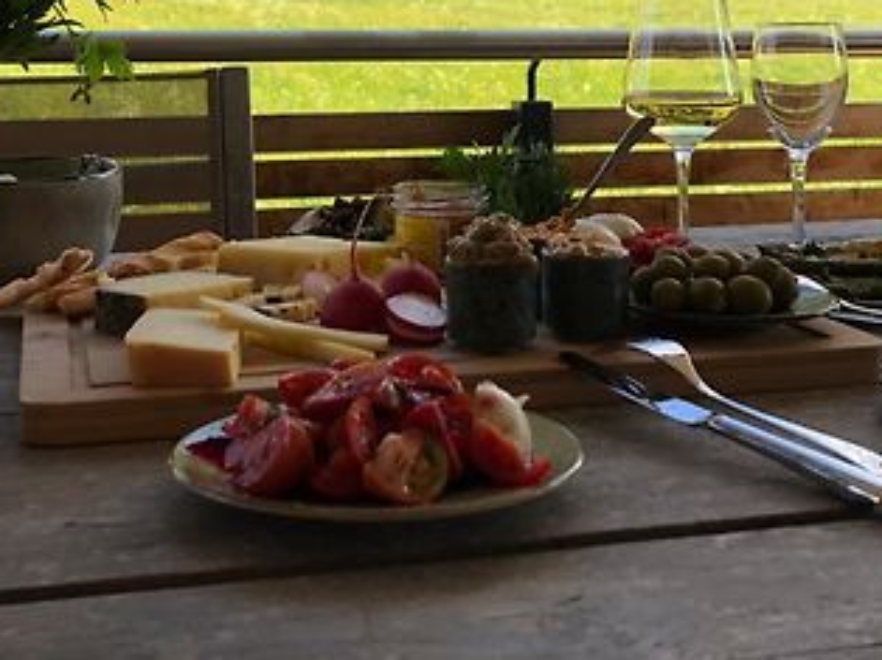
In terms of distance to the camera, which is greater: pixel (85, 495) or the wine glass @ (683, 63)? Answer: The wine glass @ (683, 63)
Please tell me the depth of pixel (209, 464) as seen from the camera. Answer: ~1120 millimeters
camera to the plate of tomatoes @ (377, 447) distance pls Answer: ~1078 millimeters
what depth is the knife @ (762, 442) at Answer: ~1158 millimeters
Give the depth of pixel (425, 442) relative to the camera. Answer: ~1085 millimeters
